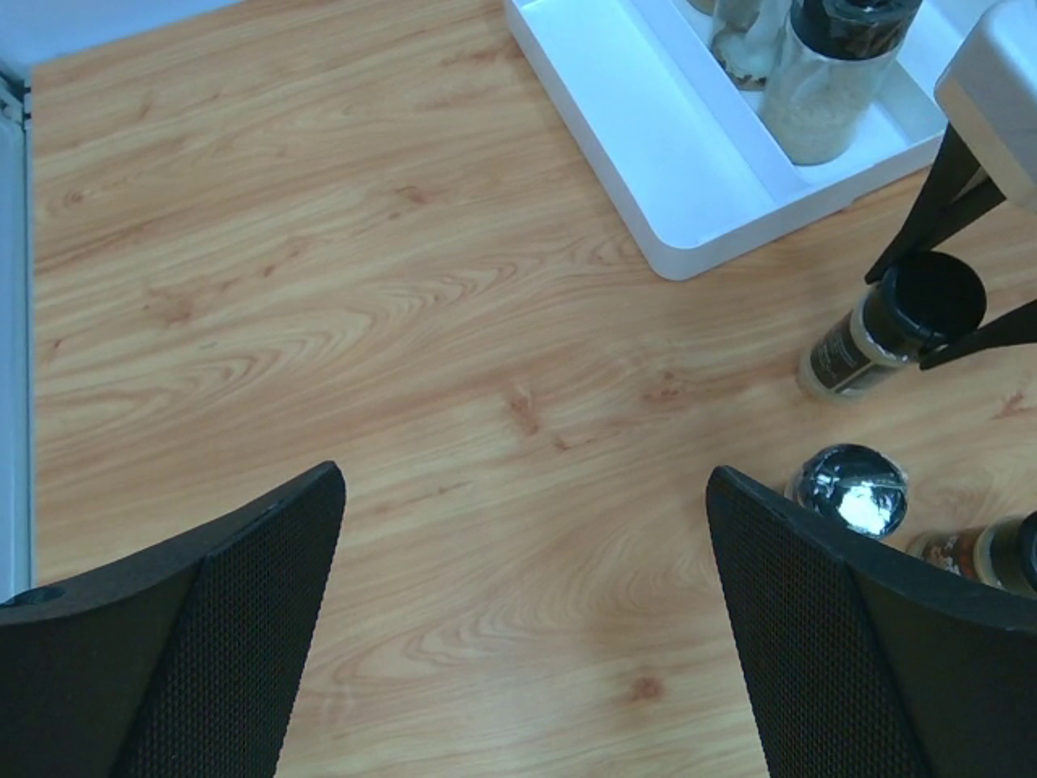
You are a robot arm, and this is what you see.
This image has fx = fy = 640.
Prompt: Tell me the width of the black-lidded jar at pixel 927,300 in the real world. (in cm)
Response: 3.6

Prompt: Tell which is farther away: the white divided plastic tray or the black-lidded jar at pixel 927,300.
Response: white divided plastic tray

Prompt: Estimate the distance between the camera and the small jar at pixel 840,47. (in cm)
Response: 32.9

